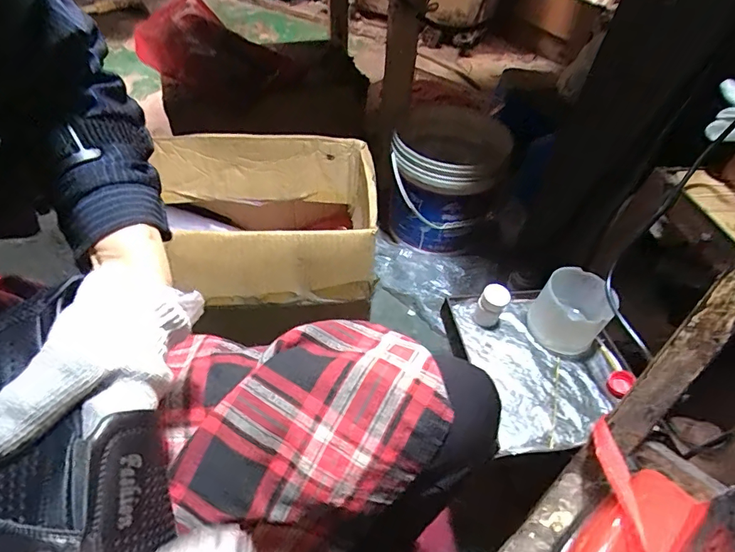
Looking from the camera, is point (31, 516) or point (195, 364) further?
point (195, 364)

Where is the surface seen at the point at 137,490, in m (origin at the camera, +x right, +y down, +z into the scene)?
(-0.114, 0.106, 0.224)

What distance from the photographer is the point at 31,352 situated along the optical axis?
0.25 metres

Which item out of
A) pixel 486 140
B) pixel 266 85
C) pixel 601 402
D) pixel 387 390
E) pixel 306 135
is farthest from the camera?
pixel 266 85

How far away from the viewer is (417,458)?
322mm

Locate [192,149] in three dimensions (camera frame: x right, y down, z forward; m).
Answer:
(-0.325, -0.234, 0.835)

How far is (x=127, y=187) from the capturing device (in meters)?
0.29

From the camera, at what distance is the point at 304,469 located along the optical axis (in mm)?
316

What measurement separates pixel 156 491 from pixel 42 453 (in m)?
0.06

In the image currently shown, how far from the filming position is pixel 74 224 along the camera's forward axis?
292 mm

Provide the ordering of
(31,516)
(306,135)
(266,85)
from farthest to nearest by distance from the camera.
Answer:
1. (266,85)
2. (306,135)
3. (31,516)

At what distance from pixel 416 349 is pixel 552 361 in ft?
1.09

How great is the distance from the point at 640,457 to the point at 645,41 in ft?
1.65

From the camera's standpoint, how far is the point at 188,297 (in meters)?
0.28

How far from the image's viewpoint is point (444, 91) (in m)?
1.39

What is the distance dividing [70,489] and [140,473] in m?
0.03

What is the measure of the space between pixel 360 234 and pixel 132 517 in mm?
459

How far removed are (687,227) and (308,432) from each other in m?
0.46

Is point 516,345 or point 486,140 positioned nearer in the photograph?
point 516,345

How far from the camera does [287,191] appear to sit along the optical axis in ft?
2.84

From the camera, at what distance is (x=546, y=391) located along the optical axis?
576 millimetres

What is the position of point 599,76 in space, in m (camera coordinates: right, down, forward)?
(0.363, -0.311, 0.704)

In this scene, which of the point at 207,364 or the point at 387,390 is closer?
the point at 387,390
